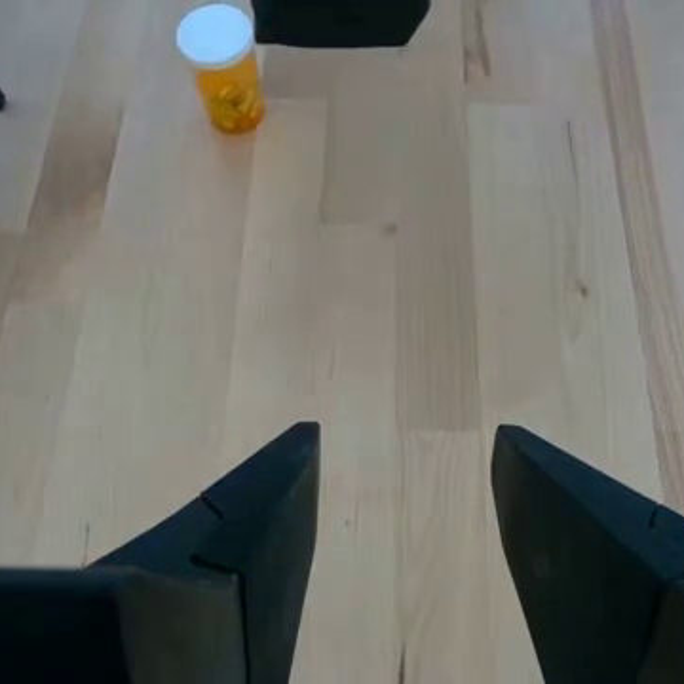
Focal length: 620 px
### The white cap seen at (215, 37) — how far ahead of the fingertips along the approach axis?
About 299 millimeters along the axis.

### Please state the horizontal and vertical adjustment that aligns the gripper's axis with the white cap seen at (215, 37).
Move the gripper 92 millimeters left and 104 millimeters up.

